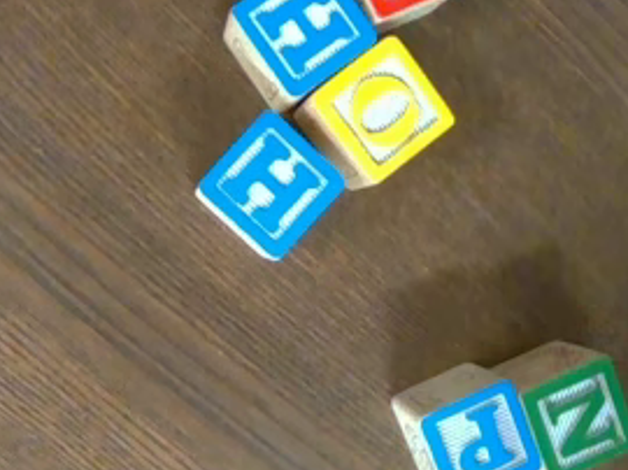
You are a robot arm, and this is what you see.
Query: In camera-relative terms, what left/right, up/down and forward/back movement carries the green cube at (566, 380) to the position of the blue-faced cube at (270, 187)?
a: right: 8.6 centimetres, then down: 5.4 centimetres, then back: 1.5 centimetres b: left: 8.6 centimetres, then down: 5.4 centimetres, then back: 1.5 centimetres c: left: 8.6 centimetres, then up: 5.4 centimetres, then back: 1.5 centimetres d: right: 8.6 centimetres, then up: 5.4 centimetres, then back: 1.5 centimetres
Result: c
Query: In the image, should the blue-faced cube at (270, 187) move up or down to reach the blue block at (477, 436)?
a: up b: down
Result: b
Query: Which horizontal direction should the blue block at (477, 436) be moved so that it is in the centre of the image, not off to one side?
a: right b: left
Result: b
